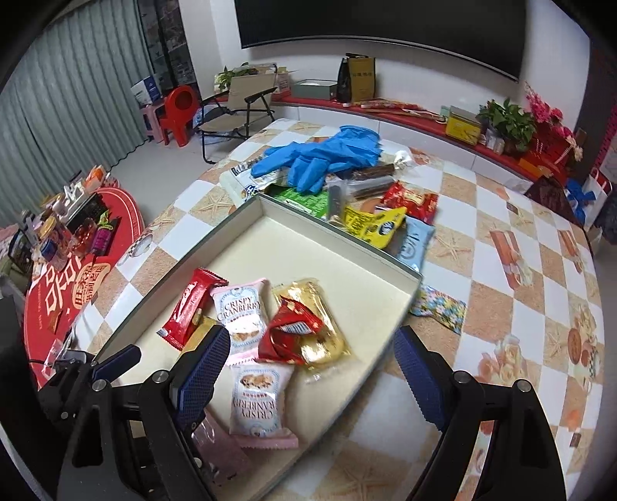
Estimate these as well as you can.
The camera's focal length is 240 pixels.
The camera is separated from the spot at column 277, row 277 by 23.6 centimeters.
Relative to the spot at column 480, row 320, the spot at column 131, row 171 is further back by 144.5 centimeters.
distance from the spot at column 186, row 222 to the spot at column 436, row 111 is roughly 146.1 centimeters
In the real scene, the spot at column 277, row 277 and the spot at column 480, row 320 are separated by 21.3 centimeters, point to point.
